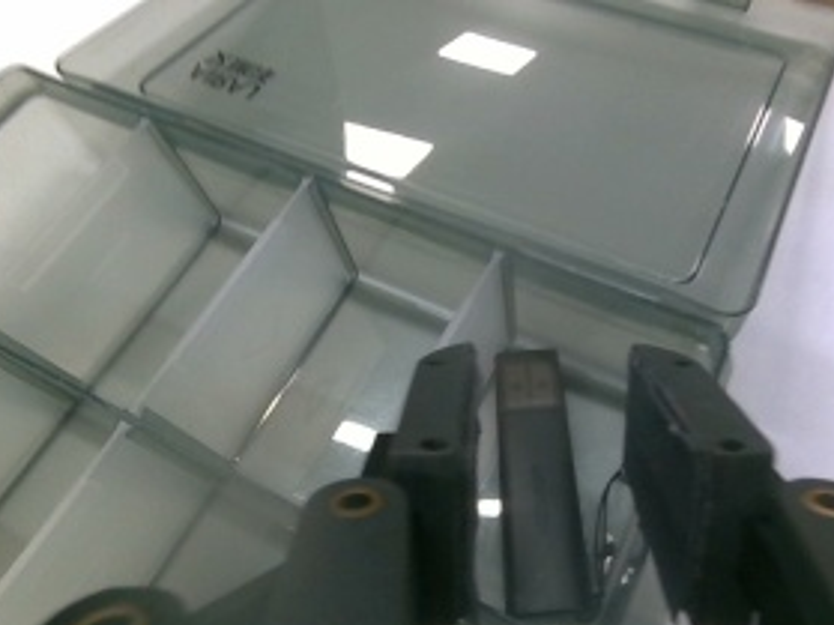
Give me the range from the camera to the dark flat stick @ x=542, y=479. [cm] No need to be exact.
14 cm
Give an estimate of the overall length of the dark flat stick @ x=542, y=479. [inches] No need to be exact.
2 in
